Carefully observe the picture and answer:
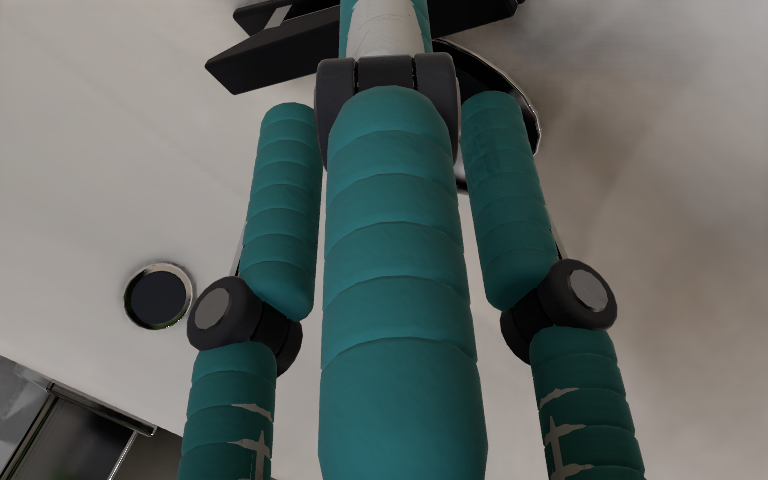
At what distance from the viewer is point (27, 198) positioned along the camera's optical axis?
0.216 m

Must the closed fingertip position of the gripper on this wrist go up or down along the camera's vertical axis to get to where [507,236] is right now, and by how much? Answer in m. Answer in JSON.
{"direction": "down", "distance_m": 0.024}

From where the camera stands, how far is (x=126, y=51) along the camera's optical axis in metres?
0.212

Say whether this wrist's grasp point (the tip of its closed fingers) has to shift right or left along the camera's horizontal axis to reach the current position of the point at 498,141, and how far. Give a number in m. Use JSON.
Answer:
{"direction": "right", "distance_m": 0.021}

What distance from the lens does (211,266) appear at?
254mm

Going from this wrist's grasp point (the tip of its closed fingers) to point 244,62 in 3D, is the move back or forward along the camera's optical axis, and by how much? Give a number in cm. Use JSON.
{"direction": "forward", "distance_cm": 4.1}

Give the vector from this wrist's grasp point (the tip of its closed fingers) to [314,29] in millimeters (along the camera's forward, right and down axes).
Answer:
(24, -17, -23)

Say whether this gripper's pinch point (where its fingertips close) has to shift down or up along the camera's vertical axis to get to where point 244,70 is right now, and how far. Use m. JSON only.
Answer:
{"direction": "up", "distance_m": 0.019}

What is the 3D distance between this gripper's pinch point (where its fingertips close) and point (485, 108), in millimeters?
21

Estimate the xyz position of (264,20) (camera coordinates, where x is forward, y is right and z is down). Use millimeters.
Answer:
(179, -31, -58)

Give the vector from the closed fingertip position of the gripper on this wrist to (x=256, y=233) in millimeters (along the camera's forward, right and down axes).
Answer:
(-9, -24, 23)

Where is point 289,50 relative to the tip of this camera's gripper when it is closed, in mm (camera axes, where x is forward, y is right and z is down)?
(32, -24, -21)

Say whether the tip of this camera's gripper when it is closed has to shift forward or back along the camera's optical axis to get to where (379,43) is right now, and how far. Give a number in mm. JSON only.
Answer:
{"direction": "back", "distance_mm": 45}

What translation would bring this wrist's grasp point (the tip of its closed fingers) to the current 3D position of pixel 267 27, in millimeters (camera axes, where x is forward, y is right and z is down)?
(38, -30, -28)

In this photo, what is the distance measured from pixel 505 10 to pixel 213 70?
0.082m

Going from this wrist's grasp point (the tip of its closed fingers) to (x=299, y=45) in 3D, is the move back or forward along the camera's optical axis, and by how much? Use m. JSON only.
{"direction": "forward", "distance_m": 0.029}

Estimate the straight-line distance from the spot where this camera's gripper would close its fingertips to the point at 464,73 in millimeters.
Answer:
46

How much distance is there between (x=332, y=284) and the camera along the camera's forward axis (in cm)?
6.1
